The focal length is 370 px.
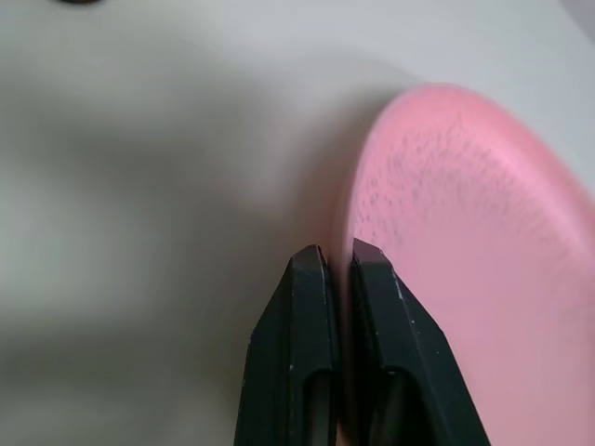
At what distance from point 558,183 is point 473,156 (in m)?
0.064

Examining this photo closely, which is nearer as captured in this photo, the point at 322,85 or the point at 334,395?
the point at 334,395

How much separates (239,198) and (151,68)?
0.046m

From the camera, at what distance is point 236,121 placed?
4.61 inches

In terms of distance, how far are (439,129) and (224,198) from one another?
0.338 ft

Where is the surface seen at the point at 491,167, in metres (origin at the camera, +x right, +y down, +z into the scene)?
(0.097, -0.027, 0.178)

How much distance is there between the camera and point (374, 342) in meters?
0.063

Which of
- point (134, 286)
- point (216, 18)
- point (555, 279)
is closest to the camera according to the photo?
point (134, 286)

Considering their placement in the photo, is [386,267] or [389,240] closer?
[386,267]

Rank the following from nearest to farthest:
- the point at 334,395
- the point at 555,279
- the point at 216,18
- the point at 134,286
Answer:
1. the point at 334,395
2. the point at 134,286
3. the point at 216,18
4. the point at 555,279

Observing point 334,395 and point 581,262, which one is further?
point 581,262

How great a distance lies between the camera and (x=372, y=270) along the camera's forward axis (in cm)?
7.5

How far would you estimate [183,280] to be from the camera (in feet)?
0.297

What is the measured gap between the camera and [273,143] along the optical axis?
0.121 m

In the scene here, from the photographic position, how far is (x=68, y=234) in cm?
8.3

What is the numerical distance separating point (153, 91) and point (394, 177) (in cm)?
8.6

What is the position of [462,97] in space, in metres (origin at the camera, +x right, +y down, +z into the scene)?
(0.077, -0.057, 0.166)

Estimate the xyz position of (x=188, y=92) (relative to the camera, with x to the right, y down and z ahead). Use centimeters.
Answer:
(-3.2, -4.0, 11.1)

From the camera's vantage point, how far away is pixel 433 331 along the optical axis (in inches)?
2.59

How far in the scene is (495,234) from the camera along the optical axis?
0.171 meters

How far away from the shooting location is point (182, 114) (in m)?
0.108

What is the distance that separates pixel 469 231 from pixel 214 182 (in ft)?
0.376

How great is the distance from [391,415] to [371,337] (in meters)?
0.013
